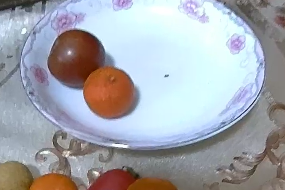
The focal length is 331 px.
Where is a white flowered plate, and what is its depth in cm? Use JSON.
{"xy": [194, 110], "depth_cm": 23.0}
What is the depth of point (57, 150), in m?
0.216
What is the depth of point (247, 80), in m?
0.226
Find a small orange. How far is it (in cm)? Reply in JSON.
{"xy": [108, 91], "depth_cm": 20.7}
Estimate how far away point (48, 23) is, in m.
0.249
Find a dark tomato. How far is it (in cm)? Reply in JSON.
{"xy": [75, 57], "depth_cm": 21.5}
